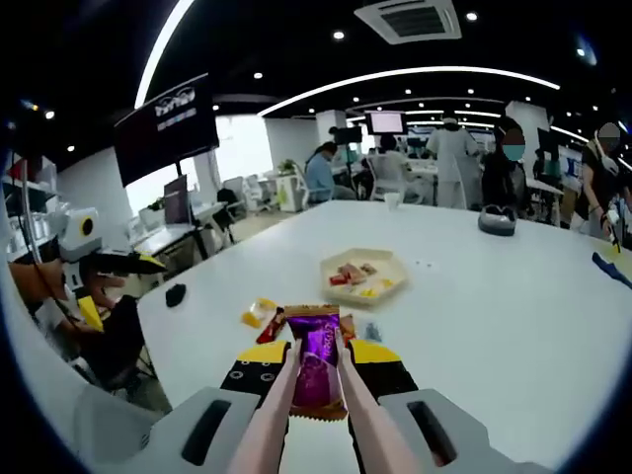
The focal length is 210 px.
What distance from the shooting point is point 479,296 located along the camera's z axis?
0.338 meters

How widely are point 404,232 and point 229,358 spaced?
2.146 ft

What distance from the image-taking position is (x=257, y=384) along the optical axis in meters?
0.063

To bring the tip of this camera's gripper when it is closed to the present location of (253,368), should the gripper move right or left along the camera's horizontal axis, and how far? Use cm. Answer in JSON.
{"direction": "left", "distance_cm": 3.9}

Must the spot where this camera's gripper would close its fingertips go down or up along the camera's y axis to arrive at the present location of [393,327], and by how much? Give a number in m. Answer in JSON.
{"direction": "down", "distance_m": 0.093}

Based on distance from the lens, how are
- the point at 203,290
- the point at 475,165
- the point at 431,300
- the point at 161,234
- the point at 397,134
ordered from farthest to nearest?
the point at 397,134
the point at 475,165
the point at 161,234
the point at 203,290
the point at 431,300

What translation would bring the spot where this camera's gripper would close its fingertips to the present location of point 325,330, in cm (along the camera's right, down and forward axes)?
(-0.8, -0.1, -0.4)

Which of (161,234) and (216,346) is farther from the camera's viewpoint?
(161,234)

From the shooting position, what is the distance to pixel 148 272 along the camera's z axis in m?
0.238

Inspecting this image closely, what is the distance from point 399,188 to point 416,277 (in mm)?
1831

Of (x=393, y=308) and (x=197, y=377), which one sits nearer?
(x=197, y=377)

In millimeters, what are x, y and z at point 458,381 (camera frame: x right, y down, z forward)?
(199, 197, 199)

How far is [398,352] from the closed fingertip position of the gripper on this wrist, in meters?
0.225

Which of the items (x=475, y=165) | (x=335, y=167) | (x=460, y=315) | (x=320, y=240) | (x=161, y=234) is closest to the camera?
(x=460, y=315)

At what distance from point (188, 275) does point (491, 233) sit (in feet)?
3.631

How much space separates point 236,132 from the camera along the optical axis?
454.0 cm

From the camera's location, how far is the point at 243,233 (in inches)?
133.50

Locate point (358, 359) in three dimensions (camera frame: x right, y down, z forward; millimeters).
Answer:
(18, 53, 83)

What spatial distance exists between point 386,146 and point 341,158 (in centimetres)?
198.7

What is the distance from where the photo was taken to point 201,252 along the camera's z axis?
0.990 metres

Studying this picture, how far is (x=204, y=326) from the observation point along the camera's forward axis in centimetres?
39.0

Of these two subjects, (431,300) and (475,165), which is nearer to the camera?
(431,300)

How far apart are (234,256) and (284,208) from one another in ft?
11.920

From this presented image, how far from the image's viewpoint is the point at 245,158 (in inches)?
190.93

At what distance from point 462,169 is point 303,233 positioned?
3.191ft

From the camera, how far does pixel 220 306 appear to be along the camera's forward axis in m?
0.455

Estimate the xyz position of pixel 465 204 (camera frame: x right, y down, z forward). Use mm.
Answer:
(814, -217, 945)
